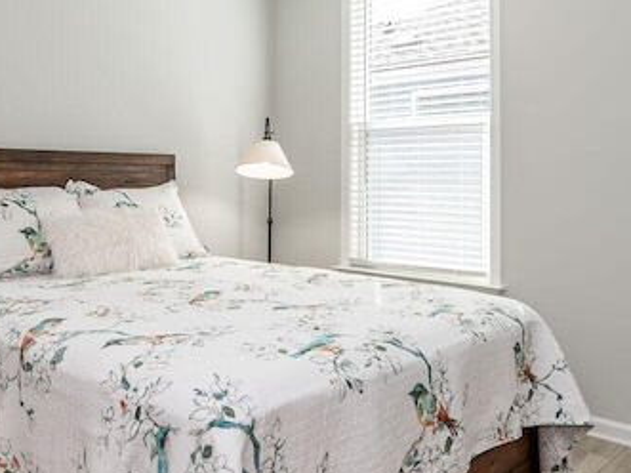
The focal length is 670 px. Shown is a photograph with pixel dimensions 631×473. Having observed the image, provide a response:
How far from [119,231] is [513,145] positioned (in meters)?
1.96

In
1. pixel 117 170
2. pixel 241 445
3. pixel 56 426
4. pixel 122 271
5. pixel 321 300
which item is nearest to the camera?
pixel 241 445

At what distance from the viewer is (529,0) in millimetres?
3293

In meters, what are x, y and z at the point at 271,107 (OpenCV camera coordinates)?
(-0.30, -0.86, 4.43)

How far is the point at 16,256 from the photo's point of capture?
8.63 ft

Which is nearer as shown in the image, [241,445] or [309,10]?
[241,445]

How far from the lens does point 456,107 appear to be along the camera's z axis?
3613 millimetres

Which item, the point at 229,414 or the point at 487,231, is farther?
the point at 487,231

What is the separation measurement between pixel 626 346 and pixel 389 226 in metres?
1.33

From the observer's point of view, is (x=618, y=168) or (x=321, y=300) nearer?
(x=321, y=300)

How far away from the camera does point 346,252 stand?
4136 millimetres

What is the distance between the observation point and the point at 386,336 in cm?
184

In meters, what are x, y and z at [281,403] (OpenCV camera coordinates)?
(-0.07, 0.34, 1.42)

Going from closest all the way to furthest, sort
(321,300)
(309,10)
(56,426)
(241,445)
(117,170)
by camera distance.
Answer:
(241,445), (56,426), (321,300), (117,170), (309,10)

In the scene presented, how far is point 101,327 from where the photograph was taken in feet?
5.98

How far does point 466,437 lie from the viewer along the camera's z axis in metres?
1.98

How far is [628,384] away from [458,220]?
1067 millimetres

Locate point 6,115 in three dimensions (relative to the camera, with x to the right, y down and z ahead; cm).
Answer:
(-146, -57, 302)

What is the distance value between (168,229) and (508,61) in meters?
1.87

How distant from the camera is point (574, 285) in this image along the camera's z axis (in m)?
3.28

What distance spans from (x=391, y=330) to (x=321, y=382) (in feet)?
1.37

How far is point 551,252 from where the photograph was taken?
11.0 feet

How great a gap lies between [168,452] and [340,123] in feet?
9.88
